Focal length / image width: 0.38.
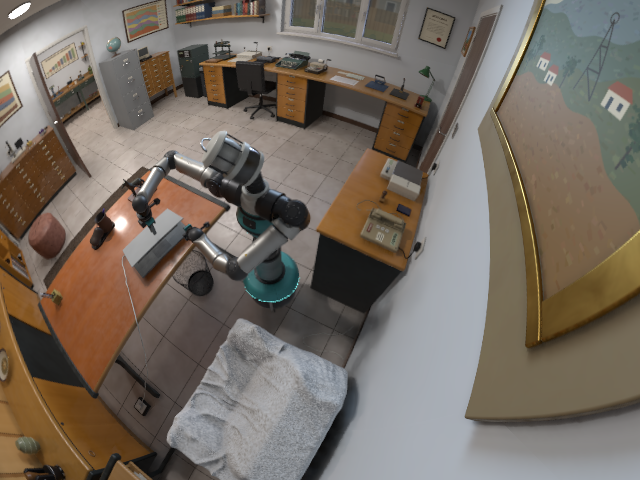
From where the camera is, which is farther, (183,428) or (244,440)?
(183,428)

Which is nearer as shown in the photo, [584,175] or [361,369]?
[584,175]

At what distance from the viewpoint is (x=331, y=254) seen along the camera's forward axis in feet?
4.389

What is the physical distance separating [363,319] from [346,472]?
1.270m

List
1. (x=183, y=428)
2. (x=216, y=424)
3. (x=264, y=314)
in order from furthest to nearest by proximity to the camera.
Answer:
(x=264, y=314) → (x=216, y=424) → (x=183, y=428)

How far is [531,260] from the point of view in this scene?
23.4 cm

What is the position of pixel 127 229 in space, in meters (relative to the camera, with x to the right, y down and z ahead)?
(-1.129, -0.062, 1.118)

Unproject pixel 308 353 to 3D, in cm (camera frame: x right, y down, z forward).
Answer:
(-5.2, 51.2, 101.8)

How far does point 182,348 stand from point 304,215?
143.7 centimetres

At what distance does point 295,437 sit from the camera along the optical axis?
0.630m

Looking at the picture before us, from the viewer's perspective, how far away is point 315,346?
1.606m

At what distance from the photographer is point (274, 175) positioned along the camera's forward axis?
2.504m

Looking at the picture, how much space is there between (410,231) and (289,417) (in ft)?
3.466

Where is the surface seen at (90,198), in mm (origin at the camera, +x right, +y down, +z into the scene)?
(-2933, -530, 2101)

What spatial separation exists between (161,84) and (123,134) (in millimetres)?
1154

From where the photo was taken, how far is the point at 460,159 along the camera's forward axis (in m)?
0.919

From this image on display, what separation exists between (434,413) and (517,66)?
0.853m

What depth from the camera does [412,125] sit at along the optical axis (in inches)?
93.30

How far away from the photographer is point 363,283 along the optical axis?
142.3 centimetres

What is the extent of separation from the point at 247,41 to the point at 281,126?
163.9 cm

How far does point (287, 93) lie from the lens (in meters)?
2.680

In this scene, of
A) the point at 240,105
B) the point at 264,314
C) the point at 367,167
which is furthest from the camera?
the point at 240,105
